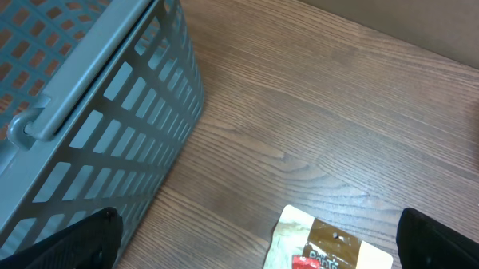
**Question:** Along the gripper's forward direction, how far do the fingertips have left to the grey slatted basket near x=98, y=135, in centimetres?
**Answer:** ~8.5cm

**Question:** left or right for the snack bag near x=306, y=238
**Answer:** right

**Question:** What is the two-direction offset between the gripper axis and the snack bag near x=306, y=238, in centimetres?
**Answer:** 6.7cm right, then 21.1cm down

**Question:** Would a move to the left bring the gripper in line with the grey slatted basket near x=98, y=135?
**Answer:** yep

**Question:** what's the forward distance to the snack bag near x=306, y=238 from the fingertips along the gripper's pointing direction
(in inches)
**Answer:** ~7.1in

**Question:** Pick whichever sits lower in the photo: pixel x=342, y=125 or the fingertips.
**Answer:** the fingertips

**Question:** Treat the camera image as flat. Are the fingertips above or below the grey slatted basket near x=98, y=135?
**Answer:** below

